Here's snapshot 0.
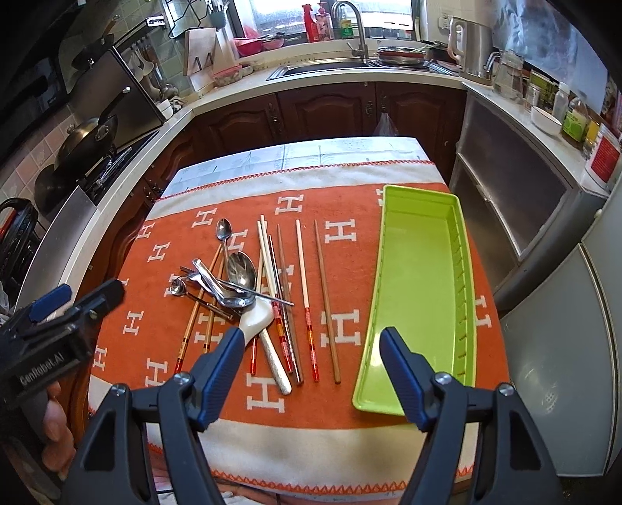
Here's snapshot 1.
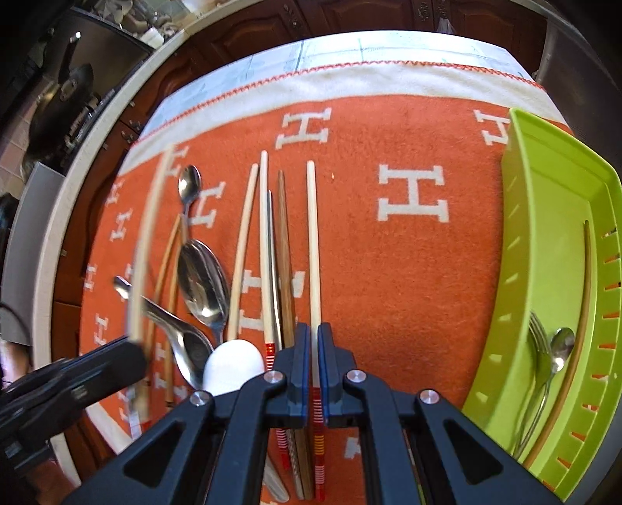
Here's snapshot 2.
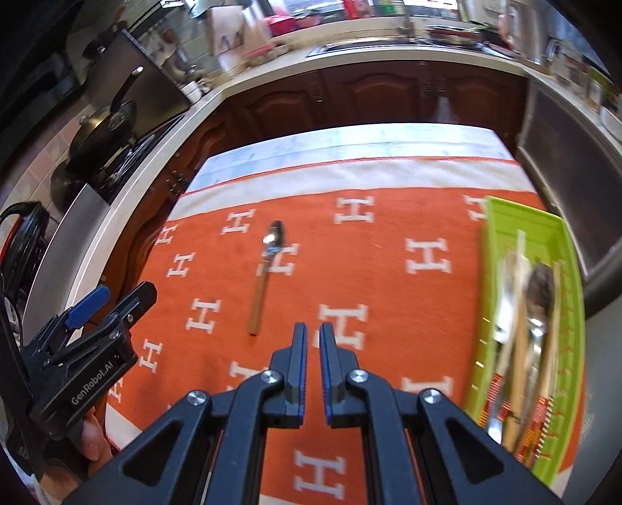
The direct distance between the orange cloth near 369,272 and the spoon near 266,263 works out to 12.4 centimeters.
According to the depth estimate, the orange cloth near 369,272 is 24.3 centimeters from the camera.
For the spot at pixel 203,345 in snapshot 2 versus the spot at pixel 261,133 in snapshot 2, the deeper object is the spot at pixel 261,133 in snapshot 2.
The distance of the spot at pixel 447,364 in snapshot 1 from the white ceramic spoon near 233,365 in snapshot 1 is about 12.6 centimeters.
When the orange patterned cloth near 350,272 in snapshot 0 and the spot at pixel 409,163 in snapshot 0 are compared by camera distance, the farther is the spot at pixel 409,163 in snapshot 0.
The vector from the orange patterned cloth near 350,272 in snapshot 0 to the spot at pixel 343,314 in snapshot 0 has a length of 6.1 centimeters.
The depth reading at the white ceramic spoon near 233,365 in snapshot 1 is 13.2 centimeters.
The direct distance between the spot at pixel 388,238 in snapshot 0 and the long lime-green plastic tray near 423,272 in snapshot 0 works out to 7.1 centimeters.
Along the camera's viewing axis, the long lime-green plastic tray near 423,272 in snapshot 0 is 29.0 centimeters out.
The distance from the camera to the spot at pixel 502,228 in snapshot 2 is 20.7 centimeters.
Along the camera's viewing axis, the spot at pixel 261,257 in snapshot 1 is 15.5 centimeters out.
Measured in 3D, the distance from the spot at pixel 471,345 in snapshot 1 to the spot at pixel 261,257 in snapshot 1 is 14.1 centimeters.
